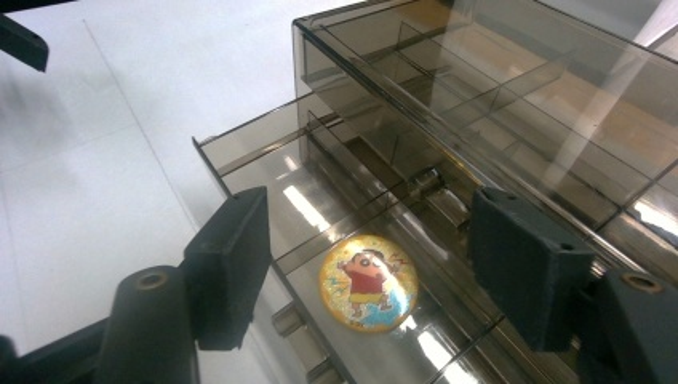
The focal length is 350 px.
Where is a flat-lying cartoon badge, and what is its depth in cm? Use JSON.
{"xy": [368, 274], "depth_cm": 15.4}
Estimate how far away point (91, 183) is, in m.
0.233
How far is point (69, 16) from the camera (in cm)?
36.4
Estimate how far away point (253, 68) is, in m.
0.321
